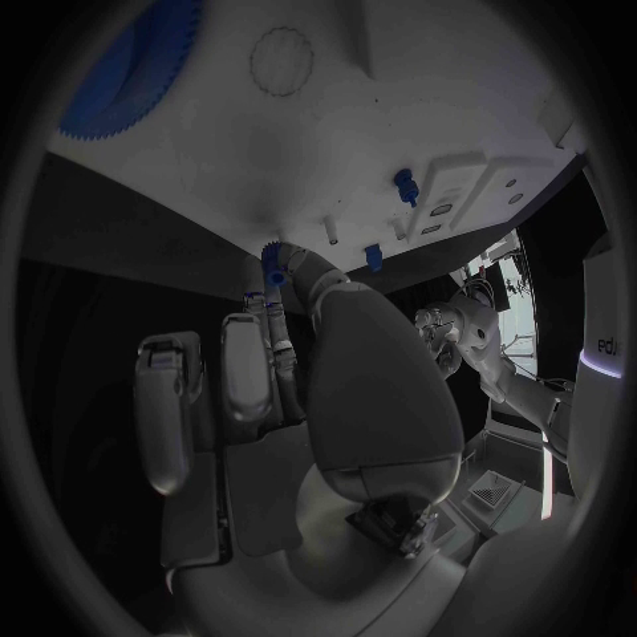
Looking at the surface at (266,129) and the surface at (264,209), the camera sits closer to the surface at (266,129).
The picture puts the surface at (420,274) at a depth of 45.5cm.
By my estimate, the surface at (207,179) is 7.6cm from the camera.
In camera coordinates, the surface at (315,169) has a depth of 9.3cm.
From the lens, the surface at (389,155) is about 8.9cm away.
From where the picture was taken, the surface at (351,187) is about 11.4cm away.
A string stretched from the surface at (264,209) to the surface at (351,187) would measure 6.3cm.
